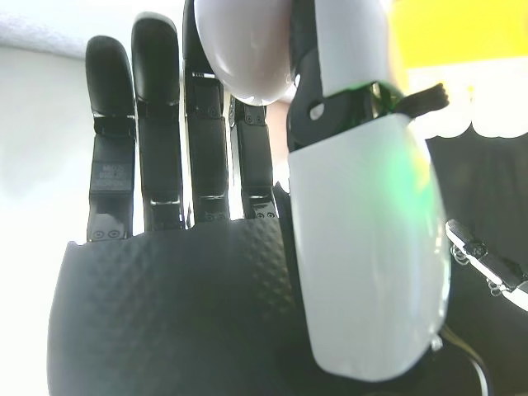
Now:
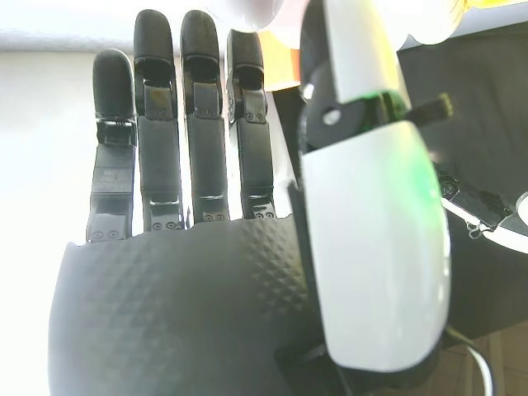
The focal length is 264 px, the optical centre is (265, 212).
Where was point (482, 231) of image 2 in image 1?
[501, 290]
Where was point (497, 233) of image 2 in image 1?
[514, 293]
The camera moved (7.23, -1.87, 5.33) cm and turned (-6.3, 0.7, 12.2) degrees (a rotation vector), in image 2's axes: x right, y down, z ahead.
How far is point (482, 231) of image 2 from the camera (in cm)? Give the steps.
Match in image 1: (501, 290)
Lens distortion: too large to triangulate
Depth ~ 24.5 cm
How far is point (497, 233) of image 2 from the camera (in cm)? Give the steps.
Match in image 1: (514, 293)
Lens distortion: too large to triangulate
Depth ~ 23.7 cm
